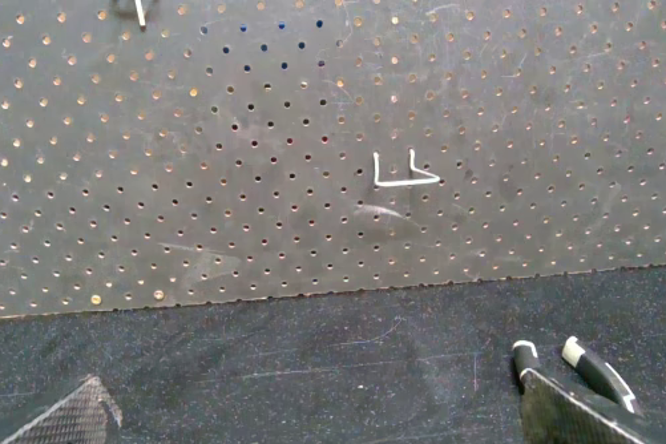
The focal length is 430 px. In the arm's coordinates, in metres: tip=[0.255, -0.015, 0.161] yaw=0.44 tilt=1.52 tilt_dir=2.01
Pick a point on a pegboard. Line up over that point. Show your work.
Pegboard: at (129, 165)
Spot straight below the gripper: below the image
Offset right in the image ≈ -0.142 m
Offset up in the image ≈ 0.227 m
Image right, in the arm's axes = (cos(yaw), sin(yaw)) = (cos(0.44), sin(0.44)) = (0.905, 0.426)
Image up, in the arm's axes = (-sin(yaw), cos(yaw)) = (-0.426, 0.905)
Move = offset right × image right + offset up × image up = -0.142 × (0.905, 0.426) + 0.227 × (-0.426, 0.905) = (-0.225, 0.145) m
Target = tip + move = (0.255, -0.015) + (-0.225, 0.145) = (0.030, 0.130) m
Distance to move = √((-0.225)² + 0.145²) = 0.268 m
Lined up already (within 0.02 m)? 0.268 ≥ 0.02, so no
